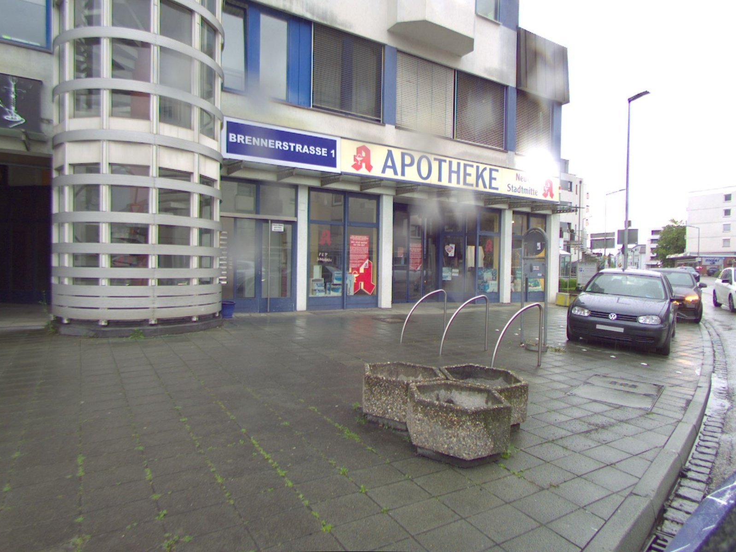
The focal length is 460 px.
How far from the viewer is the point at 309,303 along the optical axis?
11509mm

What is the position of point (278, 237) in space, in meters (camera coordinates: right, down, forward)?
(-2.46, -1.02, 12.55)

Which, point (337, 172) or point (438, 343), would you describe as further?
point (337, 172)

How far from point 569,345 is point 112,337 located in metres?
7.52

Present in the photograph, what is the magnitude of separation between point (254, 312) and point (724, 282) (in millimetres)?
17779

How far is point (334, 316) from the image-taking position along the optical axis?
1049 cm

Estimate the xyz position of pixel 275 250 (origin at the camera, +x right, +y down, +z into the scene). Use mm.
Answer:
(-2553, -679, 12539)

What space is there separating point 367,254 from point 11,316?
8.14 metres

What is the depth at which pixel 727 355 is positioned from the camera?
8.09 m

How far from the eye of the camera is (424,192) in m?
13.2

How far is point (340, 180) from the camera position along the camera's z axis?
1164 cm

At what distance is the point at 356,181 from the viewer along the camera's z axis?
468 inches

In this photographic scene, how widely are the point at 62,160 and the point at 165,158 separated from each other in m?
1.66

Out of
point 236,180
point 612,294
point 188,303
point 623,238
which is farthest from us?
point 623,238

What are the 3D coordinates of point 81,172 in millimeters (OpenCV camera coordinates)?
(-5560, -1936, 8691)

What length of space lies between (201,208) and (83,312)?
132 inches

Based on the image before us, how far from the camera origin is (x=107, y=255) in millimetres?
7192

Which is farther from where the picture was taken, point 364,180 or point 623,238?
point 623,238

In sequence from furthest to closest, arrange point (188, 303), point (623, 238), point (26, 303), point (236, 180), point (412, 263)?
point (623, 238), point (412, 263), point (26, 303), point (236, 180), point (188, 303)

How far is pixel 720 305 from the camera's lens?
702 inches

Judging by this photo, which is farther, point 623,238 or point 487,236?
point 623,238

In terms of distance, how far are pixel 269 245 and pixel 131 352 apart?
4.73 meters

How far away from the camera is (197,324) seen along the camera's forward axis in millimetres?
7859
